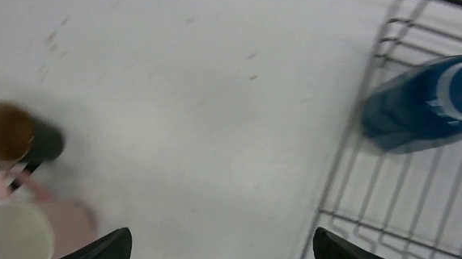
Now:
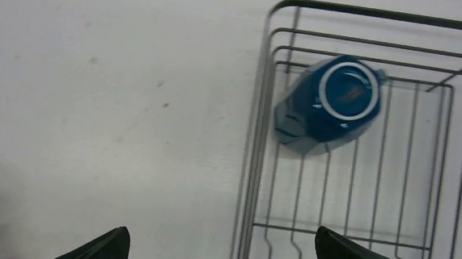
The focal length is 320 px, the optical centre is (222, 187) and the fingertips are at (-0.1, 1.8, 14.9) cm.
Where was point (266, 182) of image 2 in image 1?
[340, 173]
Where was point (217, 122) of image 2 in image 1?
[299, 104]
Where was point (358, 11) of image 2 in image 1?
out of view
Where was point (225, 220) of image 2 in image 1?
[293, 201]
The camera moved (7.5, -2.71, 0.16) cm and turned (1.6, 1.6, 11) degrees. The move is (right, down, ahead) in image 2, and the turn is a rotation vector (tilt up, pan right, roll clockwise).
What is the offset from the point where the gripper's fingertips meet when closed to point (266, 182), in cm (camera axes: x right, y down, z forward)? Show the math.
Same point in image 1: (340, 173)
Lens distortion: small
With the camera's turn undone = (340, 173) rotated by (-1.6, -1.6, -11) degrees = (326, 161)
Shift in x = 326 - 266 = 60 px
Pixels from centre = 326 - 222 = 104 px
Depth = (focal length * move right - pixels from centre * move ahead) / shift = (320 * 7.5 - 104 * 0.16) / 60 = (2400 - 16.64) / 60 = 2383.36 / 60 = 39.7 cm
Right of the camera = (x - centre x) * depth / focal length = (266 - 222) * 39.7 / 320 = 5.5 cm
Down from the camera = (y - centre y) * depth / focal length = (182 - 187) * 39.7 / 320 = -0.6 cm
Offset = (right, down, depth) - fingertips = (5.5, -0.6, 39.7) - (-0.1, 1.8, 14.9) = (5.6, -2.4, 24.8) cm
Would the fingertips close on that exact spot? no
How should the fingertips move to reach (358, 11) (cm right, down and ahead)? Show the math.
Same point in image 1: out of view, so can't triangulate
Depth by eye: about 28.1 cm
Right of the camera: about 12.1 cm
Down from the camera: about -15.7 cm
Offset = (right, down, depth) - fingertips = (12.1, -15.7, 28.1) - (-0.1, 1.8, 14.9) = (12.2, -17.5, 13.2) cm
Would the fingertips close on that exact spot? no
